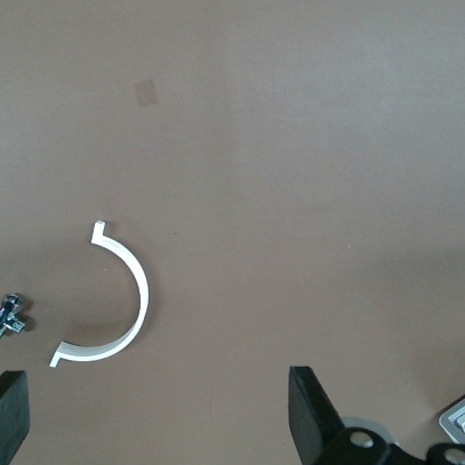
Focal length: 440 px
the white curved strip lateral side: Left.
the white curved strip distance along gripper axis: 0.378 m.
